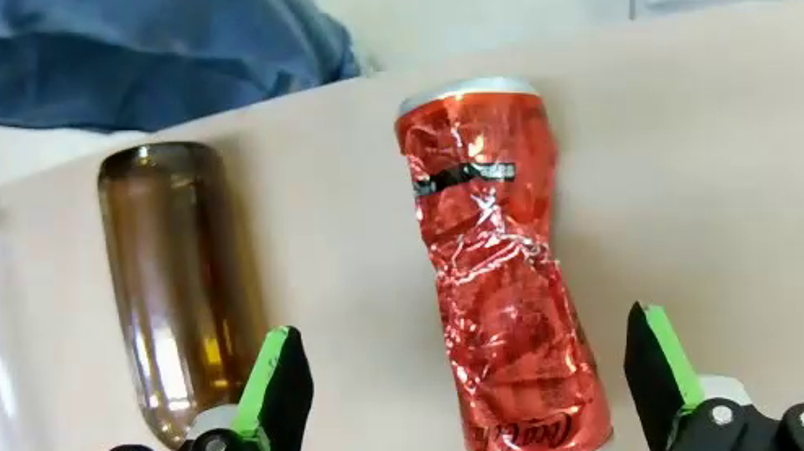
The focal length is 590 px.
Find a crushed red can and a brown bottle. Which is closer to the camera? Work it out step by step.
Crushed red can: at (474, 137), depth: about 17.5 cm
Brown bottle: at (192, 332), depth: about 19.9 cm
Compare the depths: 17.5 < 19.9
Closer: crushed red can
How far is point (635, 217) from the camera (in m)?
0.208
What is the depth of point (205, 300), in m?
0.205
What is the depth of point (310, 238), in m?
0.233
